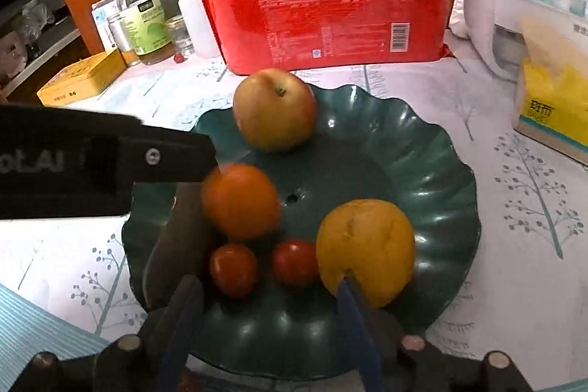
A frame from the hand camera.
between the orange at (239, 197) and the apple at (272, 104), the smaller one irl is the orange.
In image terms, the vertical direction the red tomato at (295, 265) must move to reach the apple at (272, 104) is up.
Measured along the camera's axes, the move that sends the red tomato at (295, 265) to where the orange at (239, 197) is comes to 3.0 cm left, 3.6 cm up and 0.6 cm forward.
